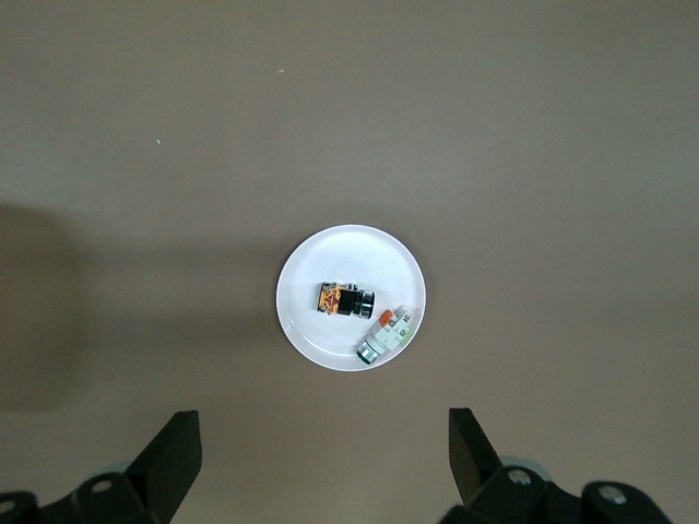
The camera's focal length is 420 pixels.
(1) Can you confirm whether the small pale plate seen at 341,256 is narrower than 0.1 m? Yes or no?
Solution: no
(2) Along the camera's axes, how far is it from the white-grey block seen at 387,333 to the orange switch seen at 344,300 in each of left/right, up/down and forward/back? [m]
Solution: left 0.051 m, up 0.040 m and back 0.003 m
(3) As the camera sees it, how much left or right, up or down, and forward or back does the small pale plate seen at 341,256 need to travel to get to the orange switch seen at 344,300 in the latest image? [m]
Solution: right 0.004 m, down 0.054 m and back 0.020 m
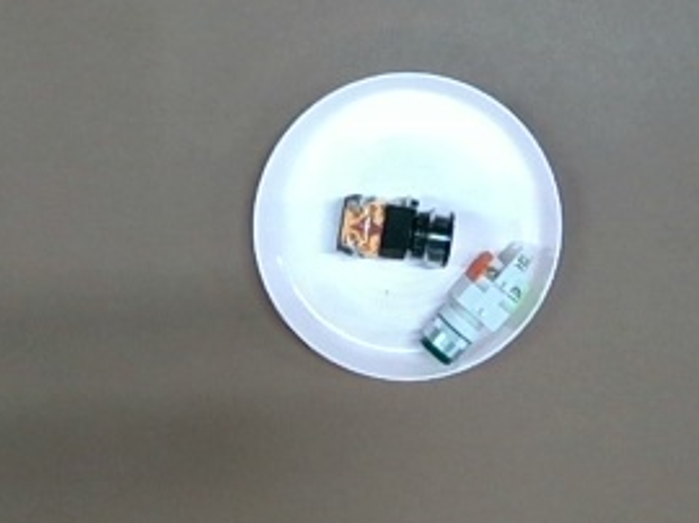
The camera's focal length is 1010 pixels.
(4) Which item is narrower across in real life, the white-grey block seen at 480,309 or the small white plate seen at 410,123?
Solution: the white-grey block
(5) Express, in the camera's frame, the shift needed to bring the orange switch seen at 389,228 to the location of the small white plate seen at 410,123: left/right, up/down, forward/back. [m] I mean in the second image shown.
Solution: right 0.013 m, up 0.064 m and forward 0.022 m
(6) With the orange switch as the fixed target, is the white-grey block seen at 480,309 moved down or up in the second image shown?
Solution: up
